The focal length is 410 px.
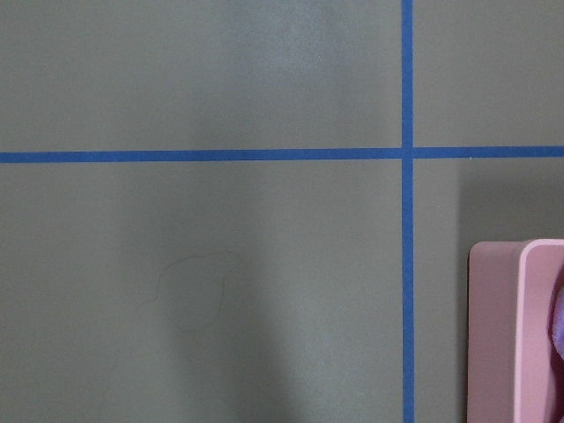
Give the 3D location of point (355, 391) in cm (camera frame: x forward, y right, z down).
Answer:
(37.0, 6.6, 16.5)

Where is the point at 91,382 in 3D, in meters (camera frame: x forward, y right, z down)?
(0.378, -0.179, 0.161)

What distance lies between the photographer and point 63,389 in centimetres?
37.9

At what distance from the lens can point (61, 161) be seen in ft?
1.25

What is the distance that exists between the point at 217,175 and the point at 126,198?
0.09 m

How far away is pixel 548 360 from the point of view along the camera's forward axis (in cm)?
36.2

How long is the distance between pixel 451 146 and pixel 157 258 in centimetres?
28.7

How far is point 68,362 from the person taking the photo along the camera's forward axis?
0.38m

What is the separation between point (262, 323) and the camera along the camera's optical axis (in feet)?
1.22

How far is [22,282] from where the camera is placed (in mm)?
381

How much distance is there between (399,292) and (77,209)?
306 mm

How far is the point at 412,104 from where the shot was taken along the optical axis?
1.209 feet

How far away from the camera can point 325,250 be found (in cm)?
37.1

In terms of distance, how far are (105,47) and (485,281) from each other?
0.39m

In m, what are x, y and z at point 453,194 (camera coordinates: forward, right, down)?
(0.367, 0.153, -0.014)

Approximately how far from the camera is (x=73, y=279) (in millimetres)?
379

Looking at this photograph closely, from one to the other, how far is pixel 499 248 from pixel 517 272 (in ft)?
0.14

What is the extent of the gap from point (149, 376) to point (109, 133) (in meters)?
0.23
